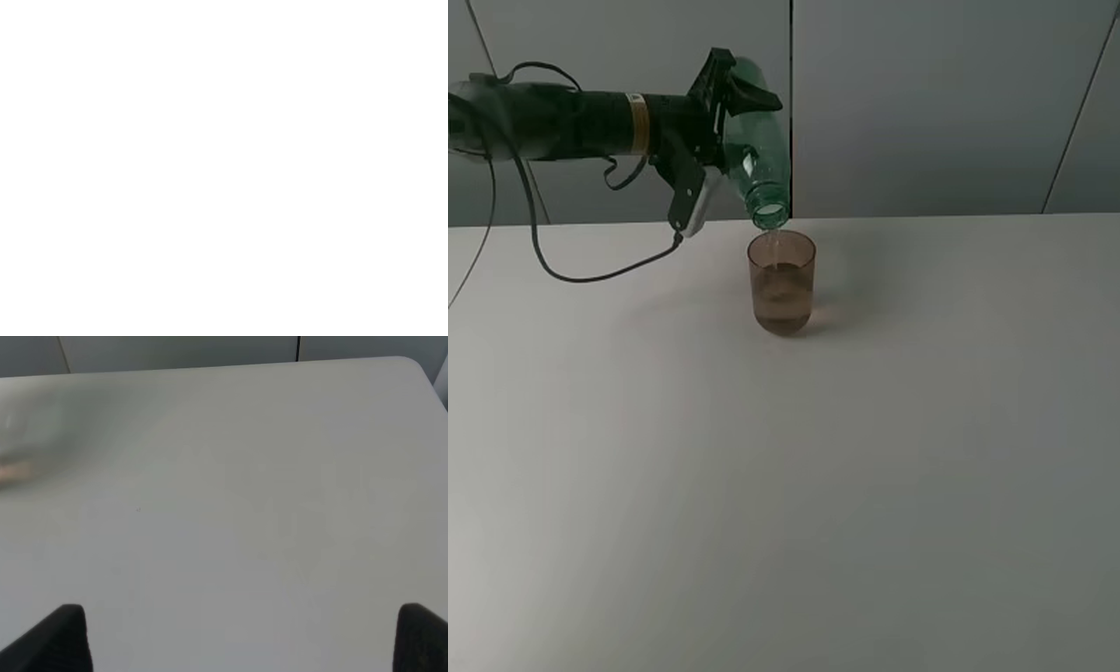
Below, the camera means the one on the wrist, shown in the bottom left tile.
What depth does the camera see the point at <212, 436> at?
a. 515 millimeters
b. 1036 millimeters
a
Tell me how far into the scene the point at <111, 650> sits, measured from the camera.
a. 532 millimeters
b. 346 millimeters
b
Tell me the distance from the camera to the point at <228, 451>.
a. 496 millimeters
b. 842 millimeters
a
Quick check: how far is the point at <228, 451> from the point at <114, 600>?
a. 758 millimeters
b. 347 millimeters
c. 234 millimeters
d. 513 millimeters
c
